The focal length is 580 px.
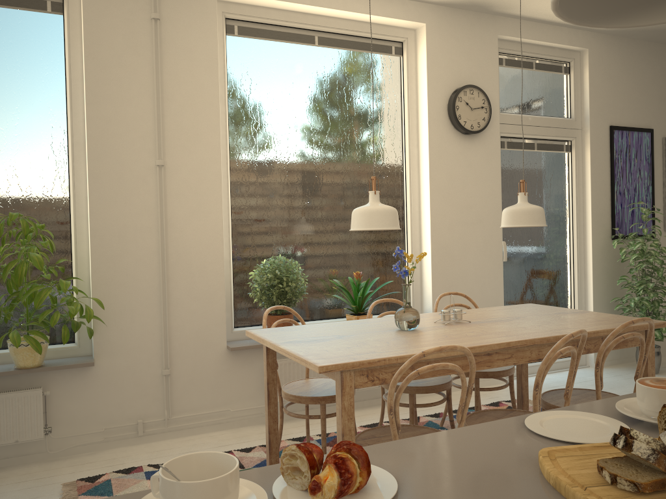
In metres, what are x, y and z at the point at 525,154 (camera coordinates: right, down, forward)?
(1.60, -0.76, 4.80)

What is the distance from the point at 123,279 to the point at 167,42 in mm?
1445

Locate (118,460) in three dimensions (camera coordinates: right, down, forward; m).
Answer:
(-1.18, 1.18, 3.16)

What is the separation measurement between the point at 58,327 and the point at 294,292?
1408 millimetres

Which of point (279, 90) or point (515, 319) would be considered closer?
point (515, 319)

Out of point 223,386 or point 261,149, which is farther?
point 261,149

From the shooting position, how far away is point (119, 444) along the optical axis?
11.0ft

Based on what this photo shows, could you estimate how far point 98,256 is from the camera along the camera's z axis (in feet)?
10.9

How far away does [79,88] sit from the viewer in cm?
340

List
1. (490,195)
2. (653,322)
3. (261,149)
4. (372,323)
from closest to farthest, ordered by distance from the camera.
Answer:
1. (653,322)
2. (372,323)
3. (261,149)
4. (490,195)

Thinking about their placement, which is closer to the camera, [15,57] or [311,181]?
[15,57]

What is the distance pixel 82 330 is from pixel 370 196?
1990mm

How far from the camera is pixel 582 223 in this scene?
503cm

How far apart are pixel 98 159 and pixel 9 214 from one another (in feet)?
1.85

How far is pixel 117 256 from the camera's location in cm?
336

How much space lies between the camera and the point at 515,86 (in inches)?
187

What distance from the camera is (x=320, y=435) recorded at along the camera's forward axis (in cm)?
344

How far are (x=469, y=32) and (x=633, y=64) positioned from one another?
182 cm

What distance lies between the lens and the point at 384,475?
80 cm

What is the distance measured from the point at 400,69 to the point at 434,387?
2.49 m

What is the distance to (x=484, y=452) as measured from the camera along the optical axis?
0.88m

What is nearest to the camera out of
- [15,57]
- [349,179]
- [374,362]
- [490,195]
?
[374,362]

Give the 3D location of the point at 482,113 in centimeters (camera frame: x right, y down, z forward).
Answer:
(113, -100, 438)
